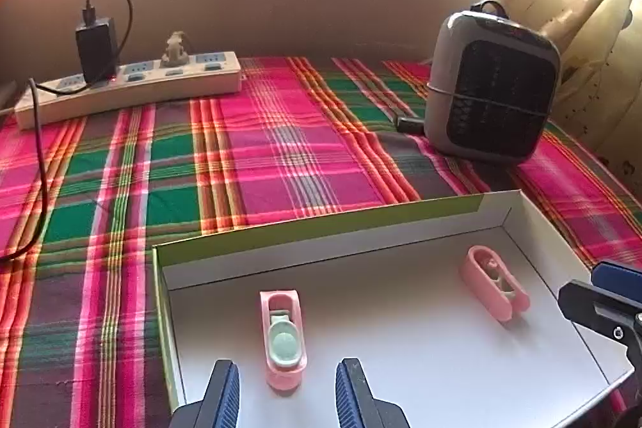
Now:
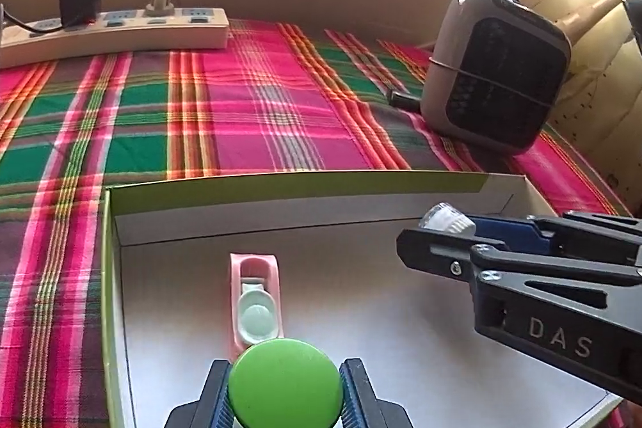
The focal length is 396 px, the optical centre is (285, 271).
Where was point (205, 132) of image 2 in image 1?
[230, 180]
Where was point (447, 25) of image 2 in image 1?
[439, 52]
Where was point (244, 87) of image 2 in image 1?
[261, 131]
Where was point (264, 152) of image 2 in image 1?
[284, 194]
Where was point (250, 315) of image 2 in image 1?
[278, 341]
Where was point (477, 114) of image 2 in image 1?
[476, 132]
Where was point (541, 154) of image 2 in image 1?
[546, 158]
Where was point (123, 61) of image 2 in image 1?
[147, 114]
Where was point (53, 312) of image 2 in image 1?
[116, 349]
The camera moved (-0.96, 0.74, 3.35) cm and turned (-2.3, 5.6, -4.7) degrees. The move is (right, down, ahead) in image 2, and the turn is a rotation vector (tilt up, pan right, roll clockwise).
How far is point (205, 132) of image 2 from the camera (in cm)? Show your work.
Match in image 1: (230, 180)
Lens distortion: too large to triangulate
Depth by eye ≈ 23.6 cm
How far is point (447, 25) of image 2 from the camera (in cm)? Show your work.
Match in image 1: (439, 52)
Lens distortion: too large to triangulate
Depth by eye ≈ 23.7 cm
